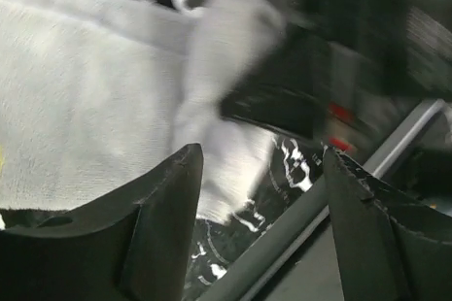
The towel near (x=86, y=82) lies roughly 5.7 in from the fingertips.
